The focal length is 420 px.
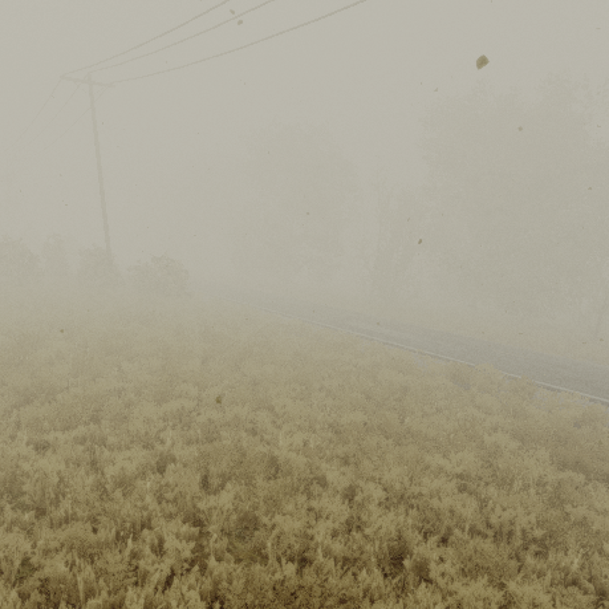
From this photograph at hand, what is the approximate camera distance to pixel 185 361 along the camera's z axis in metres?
11.7

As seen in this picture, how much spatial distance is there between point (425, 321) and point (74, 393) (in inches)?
943

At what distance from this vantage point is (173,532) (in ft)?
15.4

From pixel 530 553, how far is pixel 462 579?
53.8 inches

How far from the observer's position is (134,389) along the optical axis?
9196 millimetres

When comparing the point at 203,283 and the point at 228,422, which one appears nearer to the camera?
the point at 228,422

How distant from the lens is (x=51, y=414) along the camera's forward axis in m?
6.78

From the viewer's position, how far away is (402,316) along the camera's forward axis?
97.8 feet

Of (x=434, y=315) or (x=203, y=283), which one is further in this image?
(x=203, y=283)

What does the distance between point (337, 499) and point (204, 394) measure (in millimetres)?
4323

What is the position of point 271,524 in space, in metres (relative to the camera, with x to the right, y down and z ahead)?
(-0.45, 2.88, 5.39)

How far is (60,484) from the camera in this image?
5464 mm

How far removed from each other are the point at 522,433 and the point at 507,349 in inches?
472

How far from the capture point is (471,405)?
11183 mm

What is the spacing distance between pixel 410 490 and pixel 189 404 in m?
4.28

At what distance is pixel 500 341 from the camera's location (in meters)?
23.8

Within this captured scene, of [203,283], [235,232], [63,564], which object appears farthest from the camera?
[235,232]

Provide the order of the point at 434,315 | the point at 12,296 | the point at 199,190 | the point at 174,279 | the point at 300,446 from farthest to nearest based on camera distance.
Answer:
1. the point at 199,190
2. the point at 434,315
3. the point at 174,279
4. the point at 12,296
5. the point at 300,446

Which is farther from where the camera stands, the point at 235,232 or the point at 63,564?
the point at 235,232

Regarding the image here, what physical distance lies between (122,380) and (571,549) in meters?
9.51
